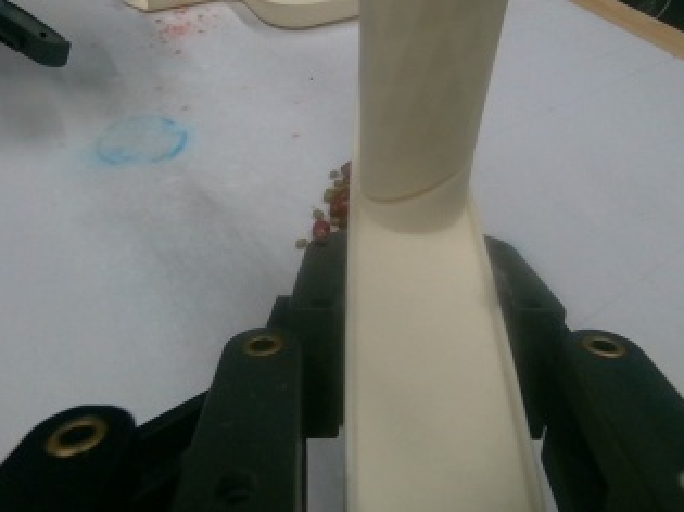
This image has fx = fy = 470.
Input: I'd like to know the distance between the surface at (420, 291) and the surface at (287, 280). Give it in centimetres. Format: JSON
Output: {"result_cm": 12.9}
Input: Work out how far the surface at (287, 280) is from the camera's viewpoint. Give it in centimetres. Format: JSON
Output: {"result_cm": 21.1}
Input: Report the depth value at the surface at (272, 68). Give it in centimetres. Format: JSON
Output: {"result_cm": 32.4}
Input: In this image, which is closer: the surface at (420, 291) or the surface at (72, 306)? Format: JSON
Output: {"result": "surface at (420, 291)"}
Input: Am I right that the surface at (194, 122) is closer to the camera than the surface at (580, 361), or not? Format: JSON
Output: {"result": false}
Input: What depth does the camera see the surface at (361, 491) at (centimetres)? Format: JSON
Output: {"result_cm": 6.6}
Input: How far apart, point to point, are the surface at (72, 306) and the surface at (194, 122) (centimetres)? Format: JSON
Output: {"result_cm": 13.2}
